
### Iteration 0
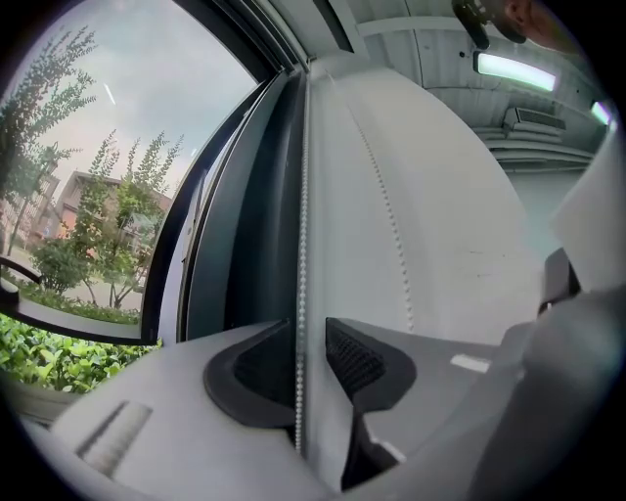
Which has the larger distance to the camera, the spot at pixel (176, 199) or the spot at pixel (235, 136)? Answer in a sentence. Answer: Comparing how far the spot at pixel (176, 199) and the spot at pixel (235, 136) are from the camera, the farther is the spot at pixel (176, 199).
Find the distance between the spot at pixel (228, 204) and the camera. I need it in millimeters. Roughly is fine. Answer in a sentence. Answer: Looking through the camera, the spot at pixel (228, 204) is about 121 millimetres away.

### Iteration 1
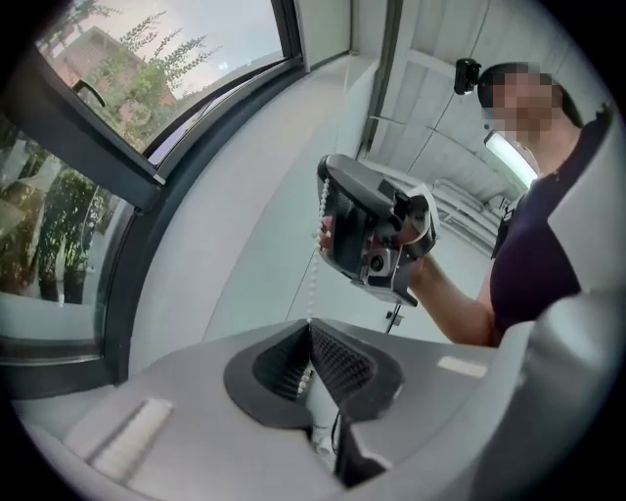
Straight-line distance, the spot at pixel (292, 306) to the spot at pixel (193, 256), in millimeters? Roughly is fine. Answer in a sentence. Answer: The real-world distance between the spot at pixel (292, 306) and the spot at pixel (193, 256) is approximately 933 millimetres.
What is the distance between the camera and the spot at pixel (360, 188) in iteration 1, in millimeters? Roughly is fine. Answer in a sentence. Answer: The camera sees the spot at pixel (360, 188) in iteration 1 at a depth of 125 millimetres.
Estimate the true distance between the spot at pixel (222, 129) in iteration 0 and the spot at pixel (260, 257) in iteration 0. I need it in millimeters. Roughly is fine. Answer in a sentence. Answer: The actual distance between the spot at pixel (222, 129) in iteration 0 and the spot at pixel (260, 257) in iteration 0 is close to 313 millimetres.
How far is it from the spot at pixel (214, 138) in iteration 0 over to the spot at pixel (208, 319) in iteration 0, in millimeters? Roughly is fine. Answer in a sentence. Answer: Going straight from the spot at pixel (214, 138) in iteration 0 to the spot at pixel (208, 319) in iteration 0 covers 330 millimetres.
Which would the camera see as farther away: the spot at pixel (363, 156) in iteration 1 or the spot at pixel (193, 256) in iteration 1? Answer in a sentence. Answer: Looking at the spot at pixel (363, 156) in iteration 1 and the spot at pixel (193, 256) in iteration 1, the one further back is the spot at pixel (363, 156) in iteration 1.
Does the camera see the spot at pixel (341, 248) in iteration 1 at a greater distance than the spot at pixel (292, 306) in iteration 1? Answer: No
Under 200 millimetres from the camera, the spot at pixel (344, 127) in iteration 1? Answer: No
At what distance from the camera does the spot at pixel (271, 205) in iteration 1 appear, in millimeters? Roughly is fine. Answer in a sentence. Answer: The estimated depth of the spot at pixel (271, 205) in iteration 1 from the camera is 261 millimetres.
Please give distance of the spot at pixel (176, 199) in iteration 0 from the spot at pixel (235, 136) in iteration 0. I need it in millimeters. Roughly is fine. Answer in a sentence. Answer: The spot at pixel (176, 199) in iteration 0 and the spot at pixel (235, 136) in iteration 0 sit about 158 millimetres from each other.
